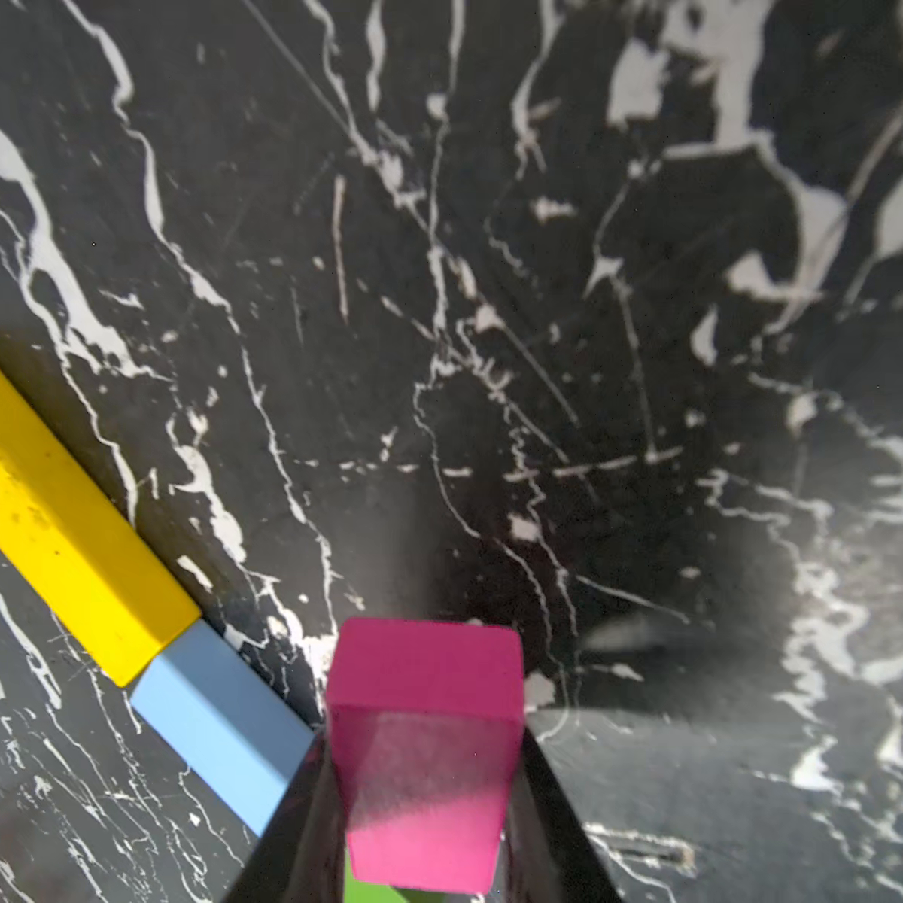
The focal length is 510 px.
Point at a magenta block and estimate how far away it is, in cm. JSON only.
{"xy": [424, 682], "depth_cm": 7.3}
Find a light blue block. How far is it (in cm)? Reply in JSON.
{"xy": [199, 697], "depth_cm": 12.2}
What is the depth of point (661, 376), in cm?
7.1
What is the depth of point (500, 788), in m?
0.08
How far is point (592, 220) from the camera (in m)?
0.07
